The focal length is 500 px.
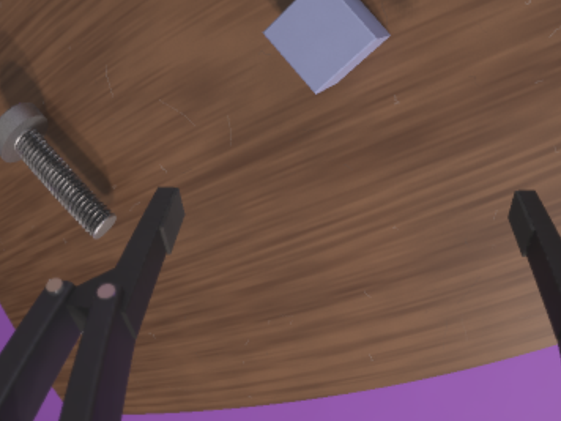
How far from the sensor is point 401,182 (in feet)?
0.740

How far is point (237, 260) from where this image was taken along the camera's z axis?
0.277 m

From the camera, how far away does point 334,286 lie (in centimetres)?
26.0

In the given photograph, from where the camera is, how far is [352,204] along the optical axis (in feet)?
0.783

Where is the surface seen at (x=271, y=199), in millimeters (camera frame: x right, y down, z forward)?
(-4, -6, 254)

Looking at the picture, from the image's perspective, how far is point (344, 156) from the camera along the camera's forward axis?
23.1 cm

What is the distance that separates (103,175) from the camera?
0.293 metres

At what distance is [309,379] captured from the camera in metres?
0.293

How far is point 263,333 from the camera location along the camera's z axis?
29.1 cm
